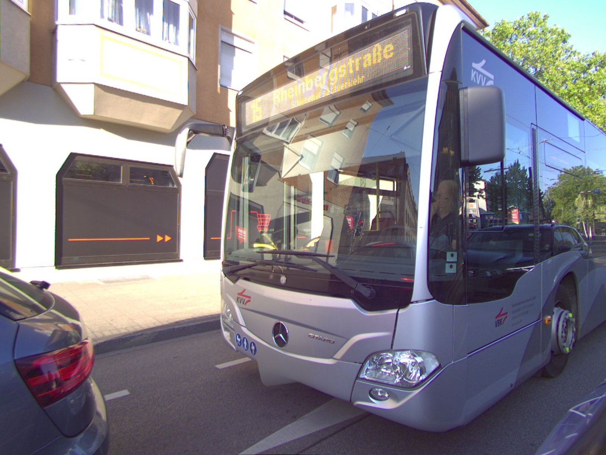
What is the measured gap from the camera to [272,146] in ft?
12.2

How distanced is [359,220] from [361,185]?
1.11ft

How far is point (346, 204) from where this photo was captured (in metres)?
3.74

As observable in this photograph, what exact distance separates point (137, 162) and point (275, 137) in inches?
274

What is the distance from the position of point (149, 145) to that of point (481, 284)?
7923mm

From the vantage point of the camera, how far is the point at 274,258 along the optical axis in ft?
10.4

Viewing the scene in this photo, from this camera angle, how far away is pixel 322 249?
10.7 feet

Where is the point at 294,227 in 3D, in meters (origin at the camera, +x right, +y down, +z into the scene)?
(-0.12, 0.00, 4.70)

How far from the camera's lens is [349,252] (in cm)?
295

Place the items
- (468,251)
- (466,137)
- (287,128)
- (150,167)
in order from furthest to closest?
(150,167)
(287,128)
(468,251)
(466,137)

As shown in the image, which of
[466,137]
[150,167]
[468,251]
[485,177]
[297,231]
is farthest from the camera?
[150,167]

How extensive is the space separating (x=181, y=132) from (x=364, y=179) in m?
1.87

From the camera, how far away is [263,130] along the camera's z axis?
355 centimetres

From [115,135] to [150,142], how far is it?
86cm

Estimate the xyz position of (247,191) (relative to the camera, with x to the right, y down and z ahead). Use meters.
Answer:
(-0.62, -0.38, 4.16)

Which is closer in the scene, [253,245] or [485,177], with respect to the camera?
[485,177]

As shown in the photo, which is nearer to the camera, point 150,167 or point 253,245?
point 253,245

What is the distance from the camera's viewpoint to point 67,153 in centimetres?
785

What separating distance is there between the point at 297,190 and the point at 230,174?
1080mm

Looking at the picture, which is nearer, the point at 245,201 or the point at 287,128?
the point at 287,128

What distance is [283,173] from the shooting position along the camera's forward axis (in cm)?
352

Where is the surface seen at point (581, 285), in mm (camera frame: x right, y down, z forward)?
(3041, 611, 4327)

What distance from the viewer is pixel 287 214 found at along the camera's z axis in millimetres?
4674
